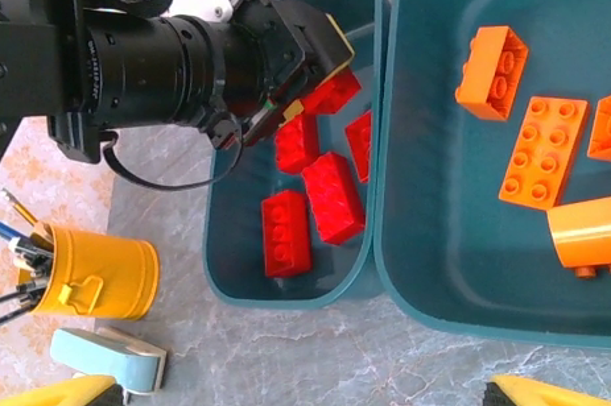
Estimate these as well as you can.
Question: What left-right shift would put the TCP in line with the orange brick near <553, 124>? Roughly is fine. Say it as you would aloud.
Answer: fourteen centimetres right

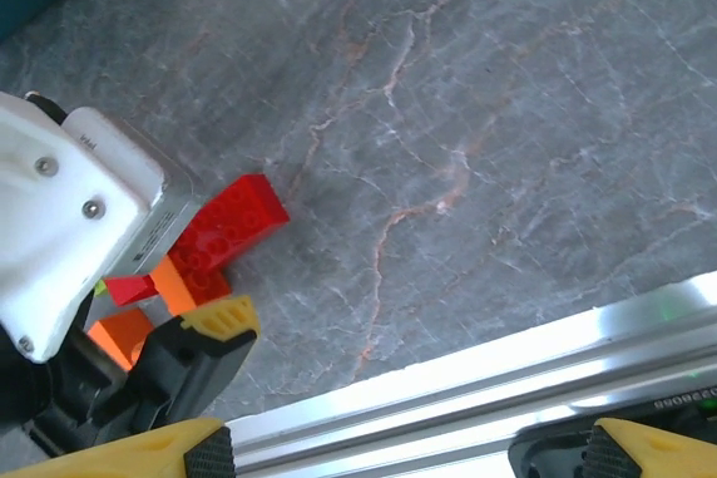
Question: What left-right shift would put the TCP in line with the orange brick near <120, 334>? Roughly is fine. Say it as you would aloud.
Answer: eighteen centimetres left

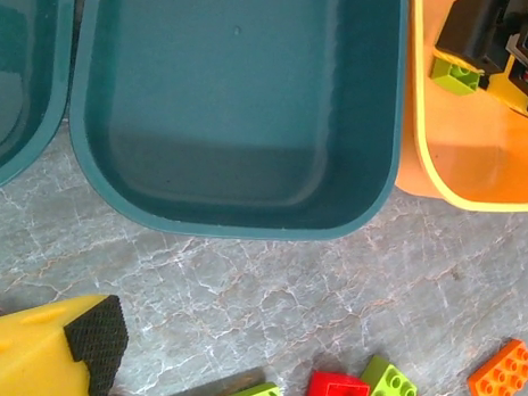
Question: What left-right shift would put the TCP in line with the small orange cube near <505, 374>? Roughly is fine. Say it as you would aloud.
Answer: fourteen centimetres right

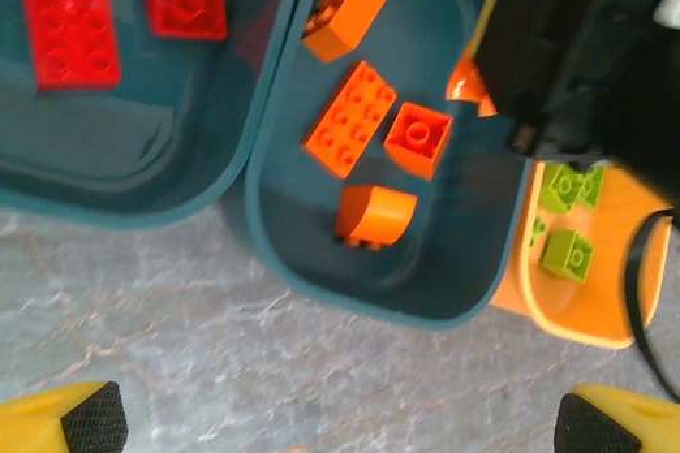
Question: What left-right shift would put the TCP in line with the light green brick near <567, 258>? Roughly is fine. Say it as you would aloud.
Answer: seventeen centimetres right

